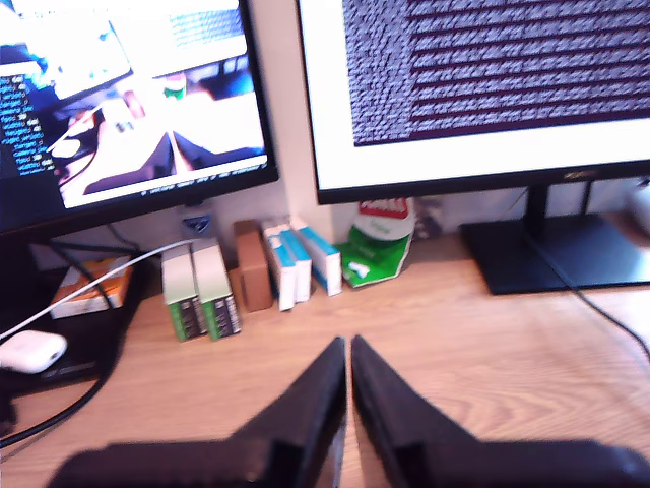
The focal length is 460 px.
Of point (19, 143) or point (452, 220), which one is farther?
point (452, 220)

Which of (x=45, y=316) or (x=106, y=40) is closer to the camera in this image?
(x=106, y=40)

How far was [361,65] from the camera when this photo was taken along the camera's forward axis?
45.0 cm

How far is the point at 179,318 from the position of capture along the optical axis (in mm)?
471

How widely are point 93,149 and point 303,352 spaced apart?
283 mm

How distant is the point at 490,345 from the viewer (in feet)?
1.413

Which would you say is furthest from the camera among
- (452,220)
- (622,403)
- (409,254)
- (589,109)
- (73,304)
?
(452,220)

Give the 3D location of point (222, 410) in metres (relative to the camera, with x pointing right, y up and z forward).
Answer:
(-0.096, -0.133, 0.390)

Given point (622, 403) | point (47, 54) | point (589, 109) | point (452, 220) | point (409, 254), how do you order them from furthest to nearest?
point (452, 220)
point (409, 254)
point (589, 109)
point (47, 54)
point (622, 403)

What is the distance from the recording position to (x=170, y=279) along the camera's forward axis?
19.93 inches

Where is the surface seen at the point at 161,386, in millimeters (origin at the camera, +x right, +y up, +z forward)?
(-160, -123, 425)

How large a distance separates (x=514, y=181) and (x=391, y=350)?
22.0cm

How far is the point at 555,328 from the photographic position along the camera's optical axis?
44.1 centimetres

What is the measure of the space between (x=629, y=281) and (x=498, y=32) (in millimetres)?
290

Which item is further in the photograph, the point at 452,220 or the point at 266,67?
the point at 452,220

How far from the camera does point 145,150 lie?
18.65 inches

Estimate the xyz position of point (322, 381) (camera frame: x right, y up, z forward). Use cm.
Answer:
(-0.3, -2.9, 10.2)

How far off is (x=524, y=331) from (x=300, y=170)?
335mm

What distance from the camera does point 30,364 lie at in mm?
431

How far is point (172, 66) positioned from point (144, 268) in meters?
0.272

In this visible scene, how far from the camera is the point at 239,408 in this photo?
1.281 ft

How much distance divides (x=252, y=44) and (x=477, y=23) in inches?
9.06

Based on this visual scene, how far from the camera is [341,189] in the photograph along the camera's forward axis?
498 millimetres
